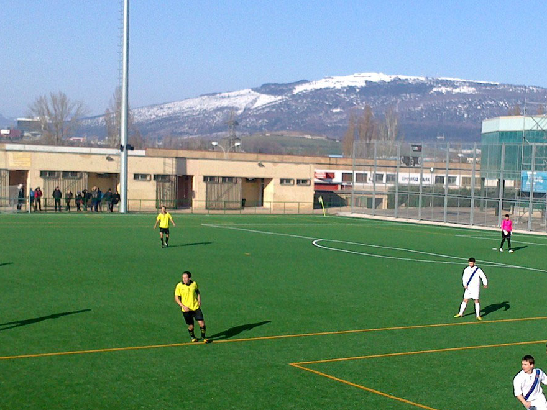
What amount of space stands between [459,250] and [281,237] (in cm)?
1032

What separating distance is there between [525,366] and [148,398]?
623 cm

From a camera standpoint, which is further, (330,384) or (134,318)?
(134,318)

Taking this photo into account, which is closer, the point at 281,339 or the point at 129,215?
the point at 281,339

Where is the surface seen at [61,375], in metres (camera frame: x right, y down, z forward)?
(-3.77, 3.07, 16.65)

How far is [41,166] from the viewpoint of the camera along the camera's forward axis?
75.6m

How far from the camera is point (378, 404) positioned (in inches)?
586

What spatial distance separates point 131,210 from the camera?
76387 millimetres

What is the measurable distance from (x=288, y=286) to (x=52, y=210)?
44966 mm

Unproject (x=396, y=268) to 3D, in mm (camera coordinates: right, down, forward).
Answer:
(4786, 2475, 34785)

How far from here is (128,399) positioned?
15.1 meters

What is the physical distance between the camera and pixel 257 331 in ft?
69.6

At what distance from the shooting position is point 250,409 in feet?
47.6

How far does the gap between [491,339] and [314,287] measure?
8.94 metres

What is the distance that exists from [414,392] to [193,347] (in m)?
5.55

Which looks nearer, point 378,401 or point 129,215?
point 378,401

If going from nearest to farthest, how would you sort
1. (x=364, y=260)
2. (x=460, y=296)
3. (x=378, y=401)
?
(x=378, y=401) < (x=460, y=296) < (x=364, y=260)

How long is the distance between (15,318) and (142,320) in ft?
9.69

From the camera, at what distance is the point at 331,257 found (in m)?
38.5

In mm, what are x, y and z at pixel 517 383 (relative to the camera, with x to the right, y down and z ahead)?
(3643, 2678, 13118)

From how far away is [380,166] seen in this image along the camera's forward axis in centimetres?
7515

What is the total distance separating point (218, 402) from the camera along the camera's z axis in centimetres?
1492

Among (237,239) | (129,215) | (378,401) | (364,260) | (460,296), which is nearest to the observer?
(378,401)
